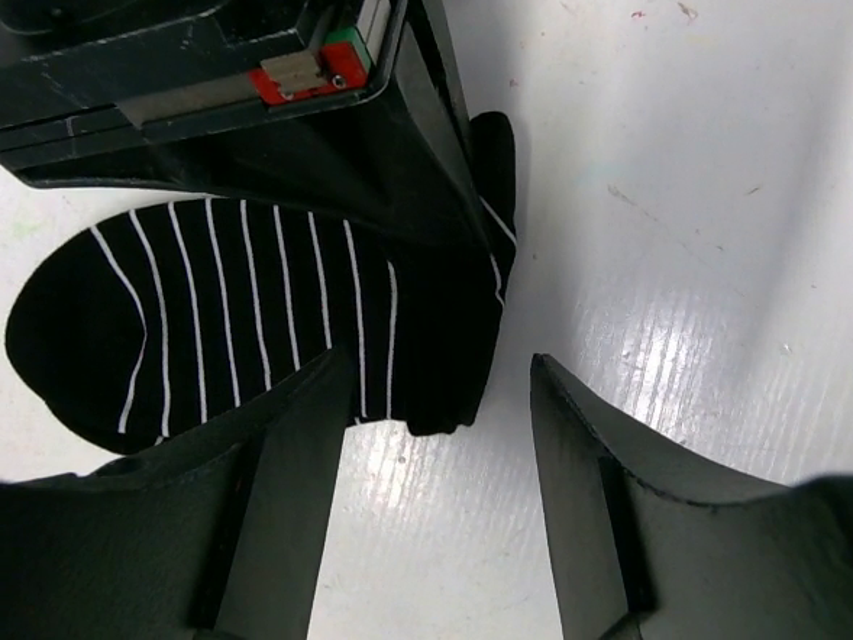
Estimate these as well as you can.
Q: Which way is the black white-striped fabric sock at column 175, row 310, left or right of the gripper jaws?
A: Hmm, left.
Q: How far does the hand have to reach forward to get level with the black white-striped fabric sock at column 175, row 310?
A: 4.1 cm from the fingertips.
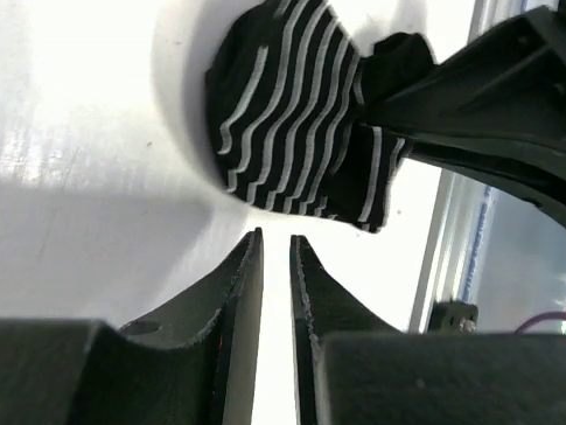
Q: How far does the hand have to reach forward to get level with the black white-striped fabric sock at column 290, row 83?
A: 6.3 cm from the fingertips.
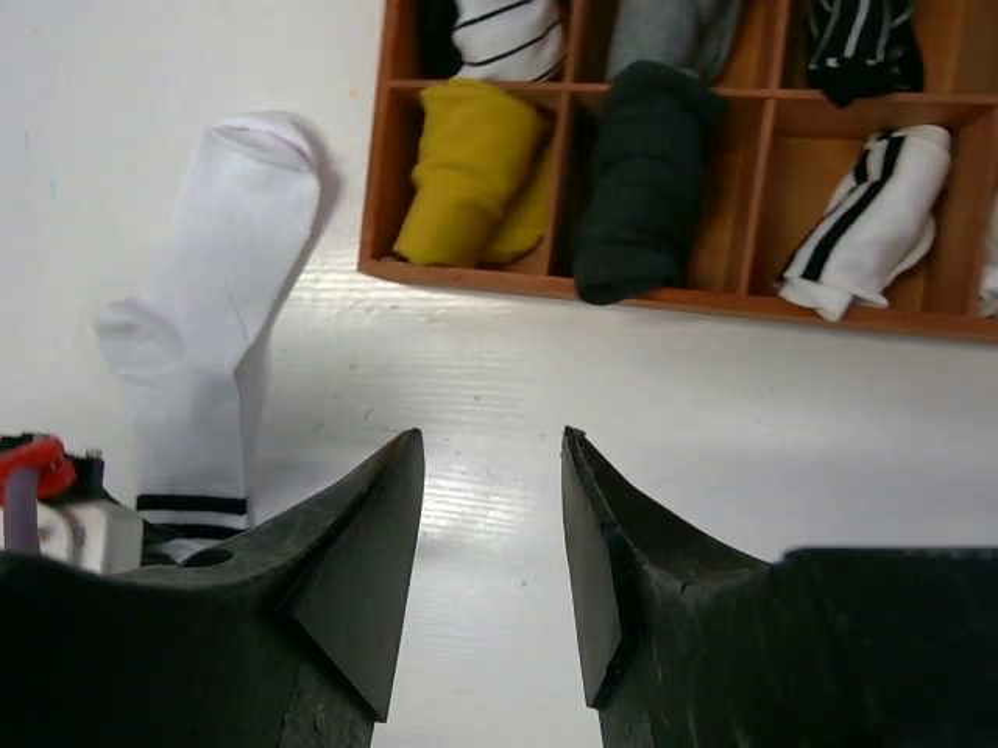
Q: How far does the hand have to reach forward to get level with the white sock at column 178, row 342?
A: 16.4 cm from the fingertips.
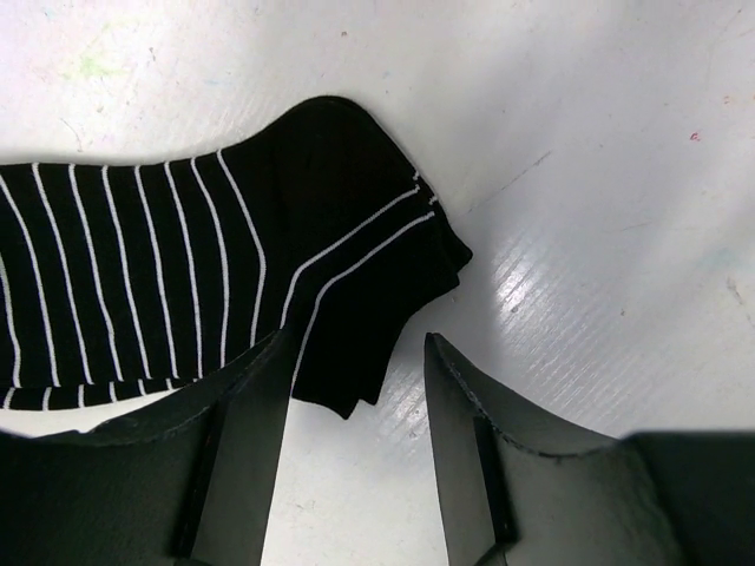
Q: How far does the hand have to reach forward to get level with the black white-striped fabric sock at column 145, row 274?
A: 2.5 cm from the fingertips.
